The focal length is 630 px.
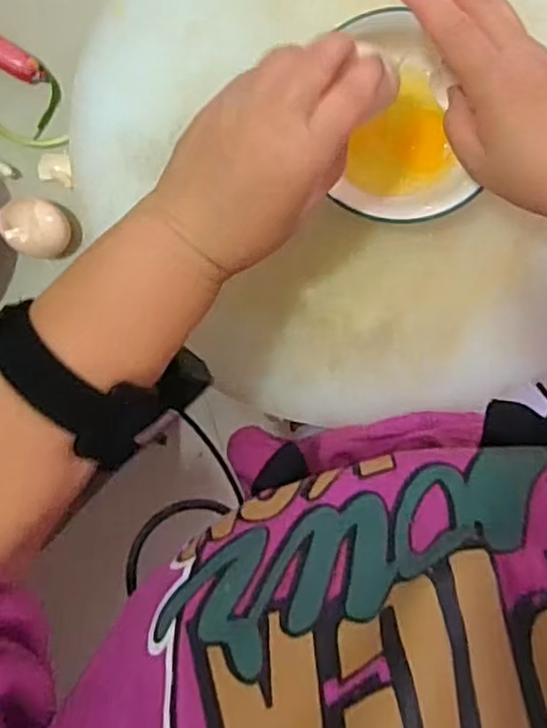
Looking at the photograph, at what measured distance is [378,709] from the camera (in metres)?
0.201

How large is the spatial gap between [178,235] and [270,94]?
76 mm

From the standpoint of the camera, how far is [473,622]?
0.725 feet

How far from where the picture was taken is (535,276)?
434mm

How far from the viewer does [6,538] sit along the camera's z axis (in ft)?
0.892

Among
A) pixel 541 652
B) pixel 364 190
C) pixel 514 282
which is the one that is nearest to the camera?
pixel 541 652

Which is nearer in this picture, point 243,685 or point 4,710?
point 243,685

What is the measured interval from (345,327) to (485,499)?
20.3cm

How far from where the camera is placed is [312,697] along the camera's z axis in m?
0.217

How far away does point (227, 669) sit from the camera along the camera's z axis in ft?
0.743

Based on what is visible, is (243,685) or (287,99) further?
(287,99)

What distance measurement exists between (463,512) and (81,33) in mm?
415

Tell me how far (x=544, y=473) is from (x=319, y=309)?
0.702 feet

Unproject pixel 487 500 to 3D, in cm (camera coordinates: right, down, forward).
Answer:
(8.4, 4.9, 26.3)

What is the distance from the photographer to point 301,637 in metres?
0.234

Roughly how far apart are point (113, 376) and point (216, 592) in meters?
0.093

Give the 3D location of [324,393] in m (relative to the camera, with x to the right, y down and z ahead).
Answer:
(0.037, 0.015, 0.460)

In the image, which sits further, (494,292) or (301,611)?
(494,292)

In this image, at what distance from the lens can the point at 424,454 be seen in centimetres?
29.3

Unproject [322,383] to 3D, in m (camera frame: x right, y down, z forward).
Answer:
(0.035, 0.008, 0.459)

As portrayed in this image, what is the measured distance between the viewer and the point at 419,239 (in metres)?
0.430

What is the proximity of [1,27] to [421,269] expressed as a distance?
0.374 m

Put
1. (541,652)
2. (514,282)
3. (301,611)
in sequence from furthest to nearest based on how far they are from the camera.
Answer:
(514,282), (301,611), (541,652)
